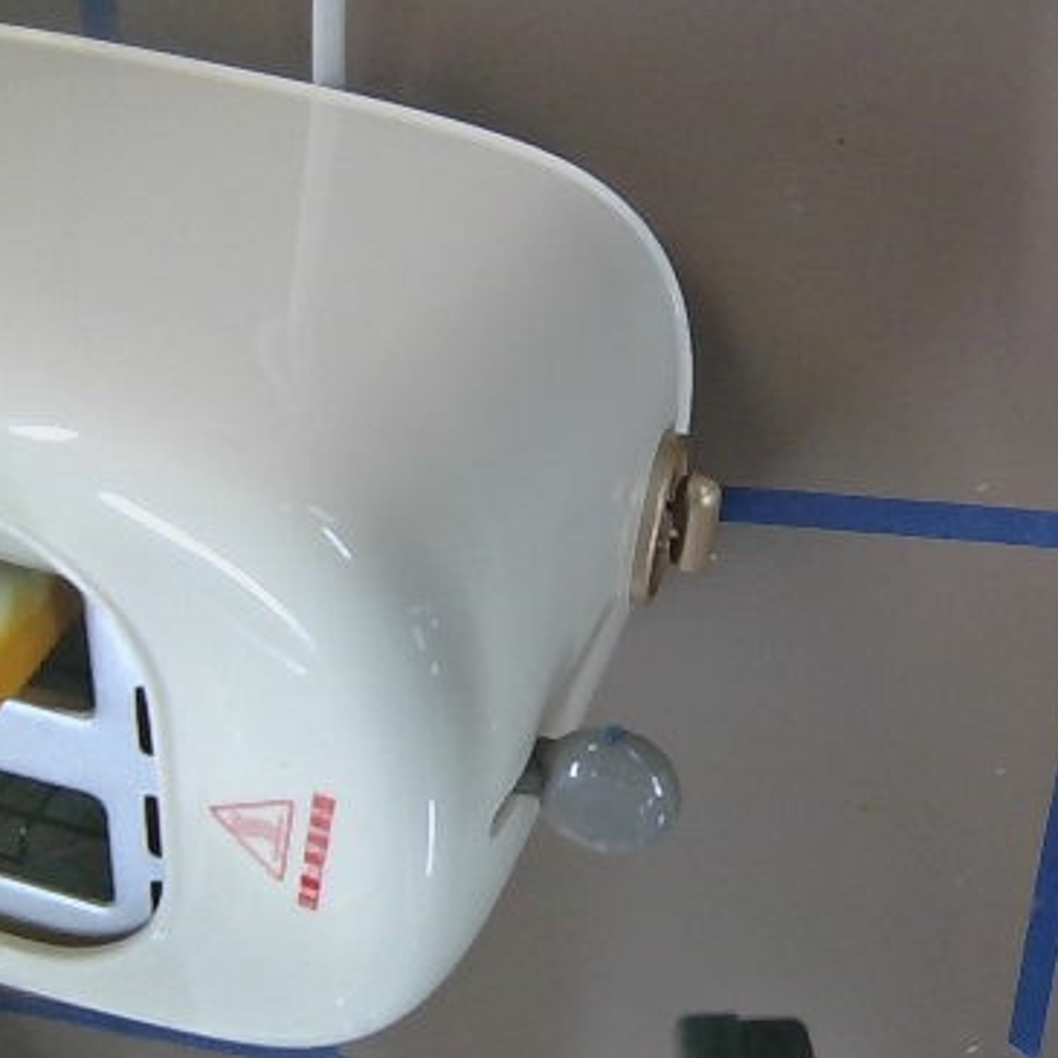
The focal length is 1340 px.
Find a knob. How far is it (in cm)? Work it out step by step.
Position in the image: (604, 786)
Endpoints: (543, 789), (679, 789)
Size in the image = 679 - 543 = 136 px
True size ≈ 2.3 cm
Distance = focal length * true size / size in the image = 1340 * 2.3 / 136 = 22.7 cm
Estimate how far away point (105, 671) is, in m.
0.20
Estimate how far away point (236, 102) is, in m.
0.28
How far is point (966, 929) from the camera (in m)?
0.40
